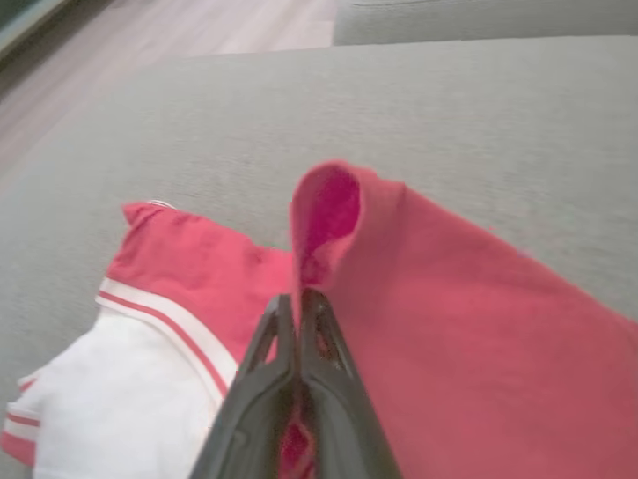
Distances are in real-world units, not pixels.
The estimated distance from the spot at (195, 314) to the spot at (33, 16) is 225 centimetres.
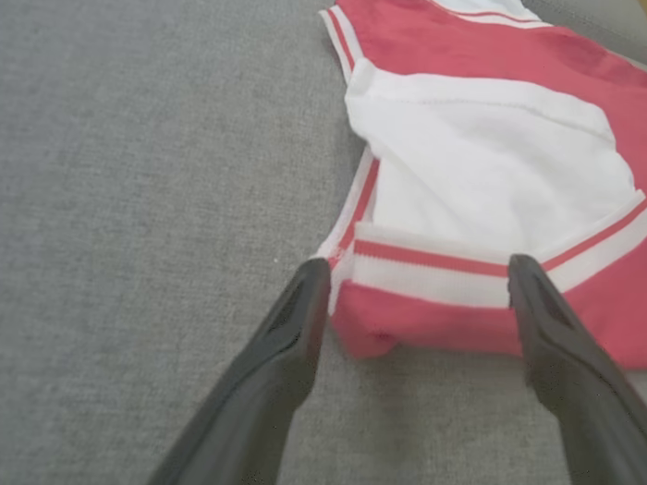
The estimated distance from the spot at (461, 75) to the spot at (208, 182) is 14 centimetres.
